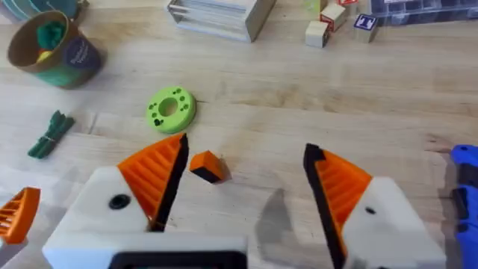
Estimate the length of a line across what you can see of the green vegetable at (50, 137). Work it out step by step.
Physical span ≈ 9.5 cm
Opposite edges: (37, 158), (65, 115)
Span in the image = √((65 − 37)² + (158 − 115)²) = 51 px
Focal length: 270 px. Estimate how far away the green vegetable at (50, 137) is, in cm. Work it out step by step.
Depth = focal length × physical span ÷ span in the image = 270 × 9.5 ÷ 51 = 50.3 cm
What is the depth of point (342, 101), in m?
0.42
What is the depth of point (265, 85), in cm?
47.0
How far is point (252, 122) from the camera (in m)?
0.45
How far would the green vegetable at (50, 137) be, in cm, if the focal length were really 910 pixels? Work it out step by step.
Depth = focal length × physical span ÷ span in the image = 910 × 9.5 ÷ 51 = 169.5 cm
